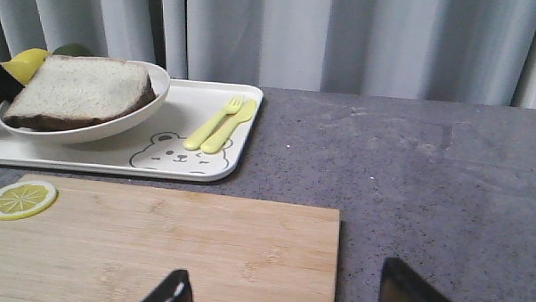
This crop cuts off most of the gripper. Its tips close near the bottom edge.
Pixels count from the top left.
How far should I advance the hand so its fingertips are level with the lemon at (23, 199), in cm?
The remaining forward travel before the fingers are even with the lemon at (23, 199) is 27.9 cm.
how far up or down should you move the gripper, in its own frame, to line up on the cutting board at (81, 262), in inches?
The up/down move of the end effector in its own frame that lines it up with the cutting board at (81, 262) is 4.6 in down.
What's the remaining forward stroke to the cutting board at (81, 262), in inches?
Depth-wise, along the approach, the cutting board at (81, 262) lies in front of the fingers by 8.2 in.
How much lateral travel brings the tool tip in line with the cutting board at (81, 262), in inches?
The horizontal offset in the image from the tool tip to the cutting board at (81, 262) is 6.5 in to the left.
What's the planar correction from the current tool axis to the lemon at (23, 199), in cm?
To line the gripper up with the lemon at (23, 199) in its own frame, it should move 24.5 cm to the left and 9.4 cm down.
